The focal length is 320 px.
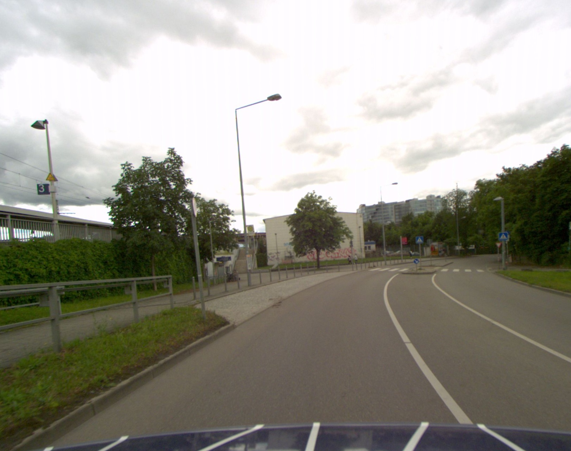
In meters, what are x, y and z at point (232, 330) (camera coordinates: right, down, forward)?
(-1.17, 2.39, 7.22)

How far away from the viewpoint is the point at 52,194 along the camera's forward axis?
55.0 ft

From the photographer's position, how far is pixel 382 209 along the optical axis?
41289 mm

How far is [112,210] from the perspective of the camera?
1943cm

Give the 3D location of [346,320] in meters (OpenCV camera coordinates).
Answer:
(1.69, 2.57, 8.35)

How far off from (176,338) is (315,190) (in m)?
40.9

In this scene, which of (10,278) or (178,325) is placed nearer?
(178,325)

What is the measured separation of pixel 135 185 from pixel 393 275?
62.6ft

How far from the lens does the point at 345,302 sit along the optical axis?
37.9ft

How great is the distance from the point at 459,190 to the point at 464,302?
6403 cm

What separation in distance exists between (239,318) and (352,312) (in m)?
3.38

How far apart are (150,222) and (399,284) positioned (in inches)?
574

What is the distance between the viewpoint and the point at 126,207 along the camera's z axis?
20.2m

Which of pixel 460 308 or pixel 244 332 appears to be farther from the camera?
pixel 460 308

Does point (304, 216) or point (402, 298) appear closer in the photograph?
point (402, 298)

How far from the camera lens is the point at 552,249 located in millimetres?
26705

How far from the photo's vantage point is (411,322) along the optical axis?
25.5 feet

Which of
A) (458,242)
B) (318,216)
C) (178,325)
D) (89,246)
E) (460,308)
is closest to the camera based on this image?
(178,325)

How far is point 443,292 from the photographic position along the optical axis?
519 inches

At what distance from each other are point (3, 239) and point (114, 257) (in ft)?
20.5

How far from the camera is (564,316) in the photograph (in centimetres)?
774

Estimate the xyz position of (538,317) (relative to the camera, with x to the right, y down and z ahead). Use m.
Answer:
(6.77, 2.43, 7.69)

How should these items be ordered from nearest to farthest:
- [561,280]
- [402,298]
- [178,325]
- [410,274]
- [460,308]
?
[178,325] < [460,308] < [402,298] < [561,280] < [410,274]
